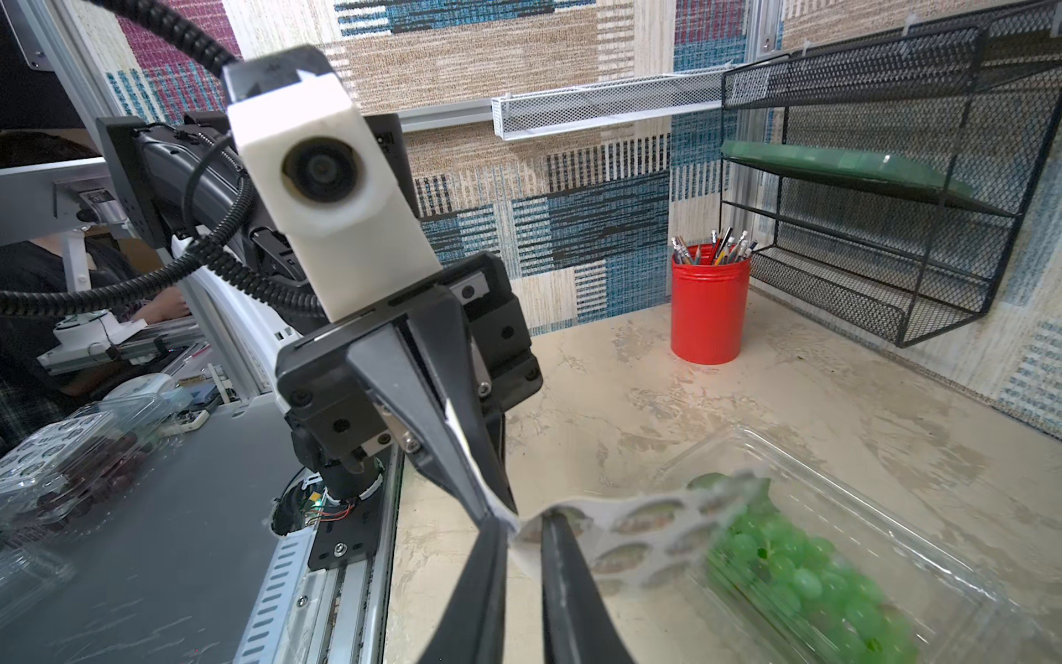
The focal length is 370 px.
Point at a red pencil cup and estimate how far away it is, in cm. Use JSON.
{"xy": [709, 289], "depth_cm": 54.5}
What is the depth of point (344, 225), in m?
0.130
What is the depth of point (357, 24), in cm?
55.1
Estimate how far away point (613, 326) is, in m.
0.746
